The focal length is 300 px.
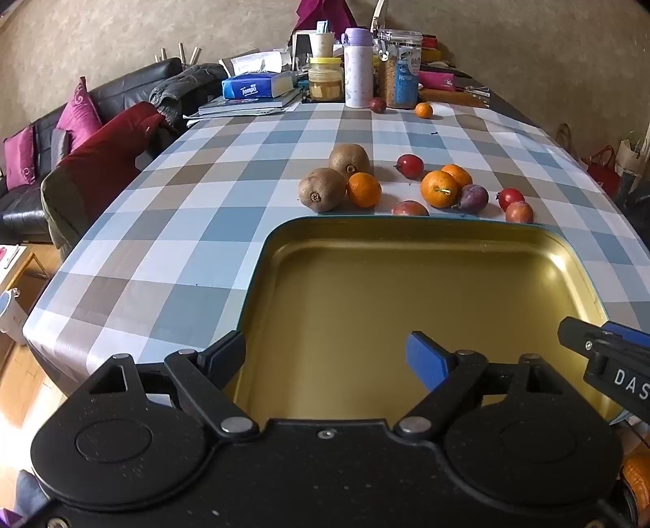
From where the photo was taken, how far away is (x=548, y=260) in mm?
261

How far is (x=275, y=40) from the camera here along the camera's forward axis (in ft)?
4.514

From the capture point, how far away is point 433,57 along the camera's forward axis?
4.091 feet

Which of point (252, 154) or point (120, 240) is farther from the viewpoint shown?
point (252, 154)

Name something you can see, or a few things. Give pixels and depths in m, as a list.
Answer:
- white bottle [358, 69]: 0.550 m
- tissue pack [257, 86]: 0.638 m
- empty gold metal tray [405, 251]: 0.284 m

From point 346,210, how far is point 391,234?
0.242ft

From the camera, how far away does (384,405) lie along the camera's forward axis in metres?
0.187

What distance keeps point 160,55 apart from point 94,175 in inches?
67.56

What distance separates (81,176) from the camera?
393mm

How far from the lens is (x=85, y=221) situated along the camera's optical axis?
1.299ft

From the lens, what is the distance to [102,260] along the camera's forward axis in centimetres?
30.1

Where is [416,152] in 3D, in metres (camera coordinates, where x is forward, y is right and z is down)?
(0.442, 0.141, -0.177)

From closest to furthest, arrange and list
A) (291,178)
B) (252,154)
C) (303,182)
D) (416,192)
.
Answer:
(303,182) → (416,192) → (291,178) → (252,154)

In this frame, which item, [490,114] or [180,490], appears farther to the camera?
[490,114]

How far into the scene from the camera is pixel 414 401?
187 millimetres

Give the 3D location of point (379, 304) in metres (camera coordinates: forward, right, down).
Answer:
(0.246, 0.043, 0.032)

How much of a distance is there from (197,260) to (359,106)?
1.685 ft

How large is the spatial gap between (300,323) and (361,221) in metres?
0.109
